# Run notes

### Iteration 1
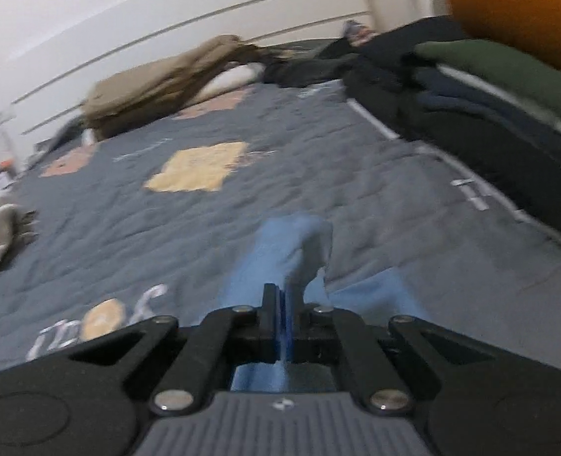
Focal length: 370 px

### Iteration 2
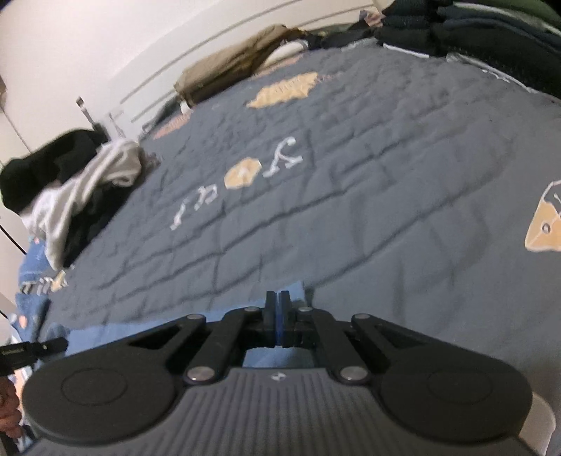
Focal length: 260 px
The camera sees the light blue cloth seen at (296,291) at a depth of 18.6 centimetres.
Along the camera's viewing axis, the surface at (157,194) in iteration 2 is 47.1 centimetres out.
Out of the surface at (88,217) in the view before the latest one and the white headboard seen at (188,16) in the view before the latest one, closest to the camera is the surface at (88,217) in the view before the latest one.
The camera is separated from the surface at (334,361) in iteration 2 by 6.2 centimetres.
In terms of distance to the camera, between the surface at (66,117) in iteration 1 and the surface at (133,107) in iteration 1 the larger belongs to the surface at (66,117) in iteration 1.
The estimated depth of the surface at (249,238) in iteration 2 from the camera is 25.4 centimetres.
